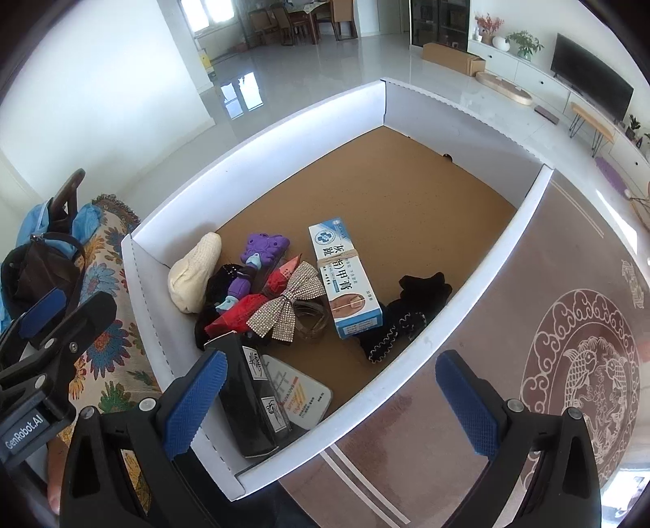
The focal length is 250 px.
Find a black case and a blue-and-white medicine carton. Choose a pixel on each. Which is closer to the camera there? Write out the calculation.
Black case: at (252, 402), depth ≈ 16.5 cm
Blue-and-white medicine carton: at (345, 280), depth ≈ 22.3 cm
Depths: 16.5 < 22.3
Answer: black case
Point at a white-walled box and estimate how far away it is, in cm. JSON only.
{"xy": [260, 138], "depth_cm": 26.8}
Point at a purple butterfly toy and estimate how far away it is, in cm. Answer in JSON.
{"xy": [260, 252], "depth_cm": 27.6}
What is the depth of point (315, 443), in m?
0.125
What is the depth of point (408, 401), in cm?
21.6
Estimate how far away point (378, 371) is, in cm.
22.4
